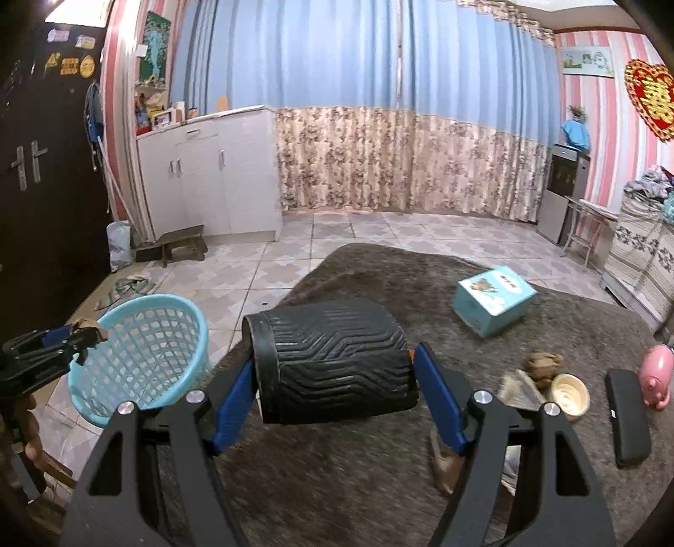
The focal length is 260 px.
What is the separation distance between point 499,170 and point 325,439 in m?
2.784

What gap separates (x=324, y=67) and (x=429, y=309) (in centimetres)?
216.5

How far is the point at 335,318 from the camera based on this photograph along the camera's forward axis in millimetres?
116

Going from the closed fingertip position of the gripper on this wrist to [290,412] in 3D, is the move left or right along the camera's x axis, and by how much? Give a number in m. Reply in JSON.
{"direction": "left", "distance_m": 0.020}

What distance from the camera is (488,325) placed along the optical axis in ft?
0.917

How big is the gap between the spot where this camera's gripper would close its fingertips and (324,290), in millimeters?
245

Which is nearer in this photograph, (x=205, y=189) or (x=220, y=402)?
(x=220, y=402)

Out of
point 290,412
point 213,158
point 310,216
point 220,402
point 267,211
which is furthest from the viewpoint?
point 310,216

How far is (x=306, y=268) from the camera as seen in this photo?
1452 mm

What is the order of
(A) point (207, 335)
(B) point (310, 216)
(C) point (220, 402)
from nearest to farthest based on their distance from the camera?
(C) point (220, 402) → (A) point (207, 335) → (B) point (310, 216)

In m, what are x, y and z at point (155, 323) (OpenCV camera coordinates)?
(-0.332, 0.085, 0.384)

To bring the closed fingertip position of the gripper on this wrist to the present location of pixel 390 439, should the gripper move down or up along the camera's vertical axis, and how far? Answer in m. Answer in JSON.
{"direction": "down", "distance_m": 0.109}

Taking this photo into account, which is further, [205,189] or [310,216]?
[310,216]

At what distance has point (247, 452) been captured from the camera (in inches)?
7.03

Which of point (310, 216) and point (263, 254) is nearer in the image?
point (263, 254)

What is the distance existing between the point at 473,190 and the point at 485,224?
1.203 ft

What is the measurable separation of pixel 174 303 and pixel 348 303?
1.177 feet

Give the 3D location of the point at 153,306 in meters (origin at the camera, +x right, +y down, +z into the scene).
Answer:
(-0.314, 0.051, 0.362)

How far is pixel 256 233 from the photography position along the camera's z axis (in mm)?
1722

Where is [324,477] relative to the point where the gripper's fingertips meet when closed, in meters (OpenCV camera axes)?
(-0.011, 0.127, 0.036)

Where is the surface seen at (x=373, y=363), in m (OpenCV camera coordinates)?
(0.015, 0.037, 0.106)

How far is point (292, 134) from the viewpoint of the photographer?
1.917 m

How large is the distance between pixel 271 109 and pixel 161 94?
912mm

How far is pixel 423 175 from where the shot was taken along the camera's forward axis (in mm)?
2157

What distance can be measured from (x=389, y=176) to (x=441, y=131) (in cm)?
66.7

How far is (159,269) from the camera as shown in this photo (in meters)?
1.446

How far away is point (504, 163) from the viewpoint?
2.039 m
